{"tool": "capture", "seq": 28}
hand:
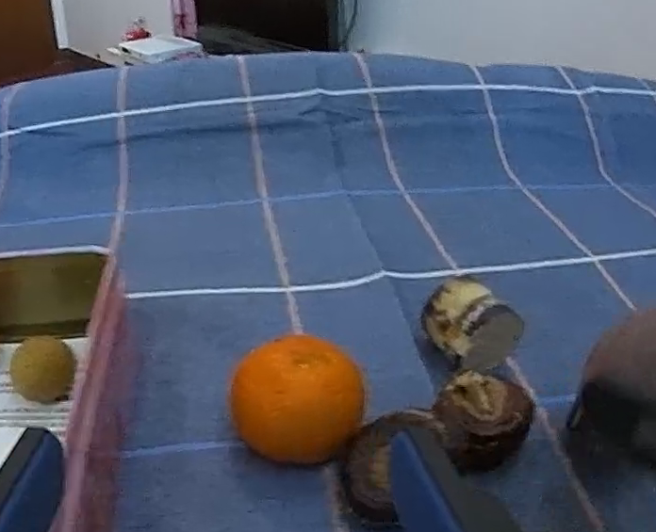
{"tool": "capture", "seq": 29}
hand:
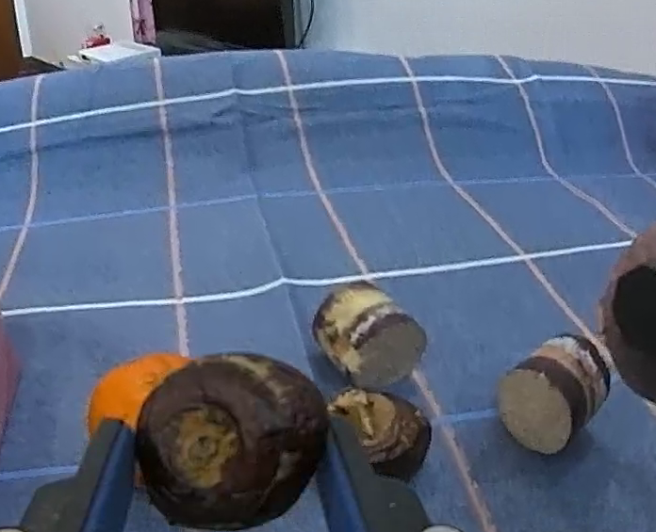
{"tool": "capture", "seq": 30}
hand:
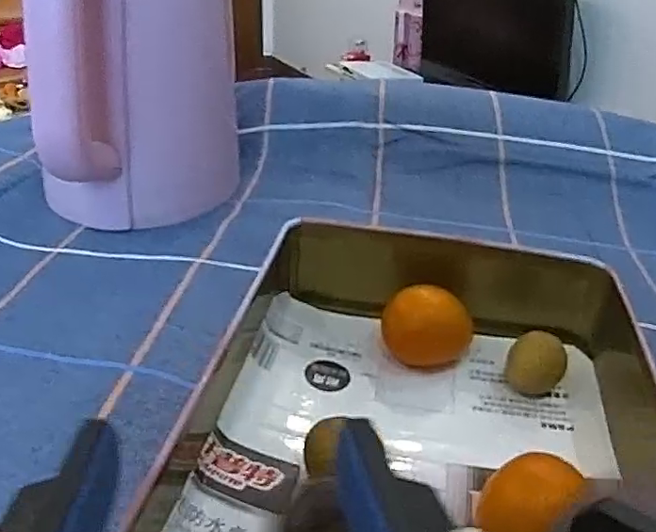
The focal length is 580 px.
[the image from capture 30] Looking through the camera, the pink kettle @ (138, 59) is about 0.287m away.
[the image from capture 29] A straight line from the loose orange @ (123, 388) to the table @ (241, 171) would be 0.212m long.
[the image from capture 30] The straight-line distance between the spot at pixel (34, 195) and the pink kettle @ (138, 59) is 0.130m.
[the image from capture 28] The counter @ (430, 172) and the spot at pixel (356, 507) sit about 0.261m from each other.
